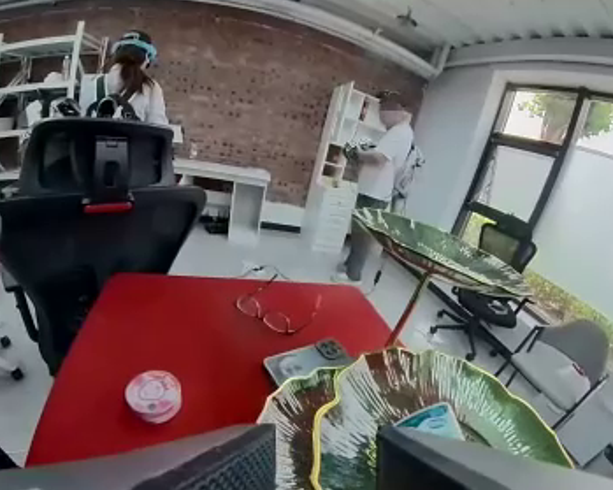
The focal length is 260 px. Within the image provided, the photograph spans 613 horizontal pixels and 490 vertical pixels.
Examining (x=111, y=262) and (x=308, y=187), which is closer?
(x=111, y=262)

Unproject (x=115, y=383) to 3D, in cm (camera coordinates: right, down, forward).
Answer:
(-26.8, 17.7, 29.0)

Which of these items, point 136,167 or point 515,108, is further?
point 515,108

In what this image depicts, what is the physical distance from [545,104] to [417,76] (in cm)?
180.7

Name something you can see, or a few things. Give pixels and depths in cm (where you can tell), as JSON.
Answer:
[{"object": "brick wall", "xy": [243, 81], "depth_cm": 295.4}, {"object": "pale blue packet", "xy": [432, 418]}]

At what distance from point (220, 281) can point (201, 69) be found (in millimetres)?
3186

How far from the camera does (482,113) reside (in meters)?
2.60

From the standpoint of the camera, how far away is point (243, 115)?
3.10 meters

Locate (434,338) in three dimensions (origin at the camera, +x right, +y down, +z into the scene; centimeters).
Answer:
(109.8, 76.9, 201.3)

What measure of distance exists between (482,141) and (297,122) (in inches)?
87.54

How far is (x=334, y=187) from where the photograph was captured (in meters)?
3.26

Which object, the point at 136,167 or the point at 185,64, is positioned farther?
the point at 185,64

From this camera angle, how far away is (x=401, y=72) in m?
3.35

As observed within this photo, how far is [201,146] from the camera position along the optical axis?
3105mm

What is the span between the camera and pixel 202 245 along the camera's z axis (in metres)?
2.81

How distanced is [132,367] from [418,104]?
4.38 m

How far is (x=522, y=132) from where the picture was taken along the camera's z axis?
240.6 centimetres

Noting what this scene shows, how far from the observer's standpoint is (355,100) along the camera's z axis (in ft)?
10.18
